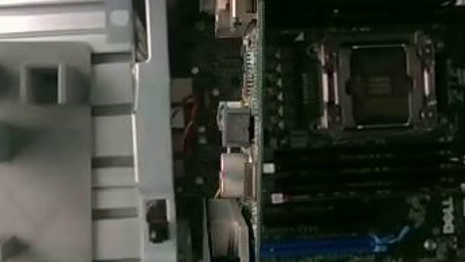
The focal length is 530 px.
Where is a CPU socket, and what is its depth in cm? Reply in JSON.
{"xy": [376, 77], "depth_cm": 38.9}
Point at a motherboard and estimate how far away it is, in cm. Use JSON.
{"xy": [410, 195], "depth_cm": 39.3}
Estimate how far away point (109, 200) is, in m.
0.406
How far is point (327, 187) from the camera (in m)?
0.388
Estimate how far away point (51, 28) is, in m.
0.403
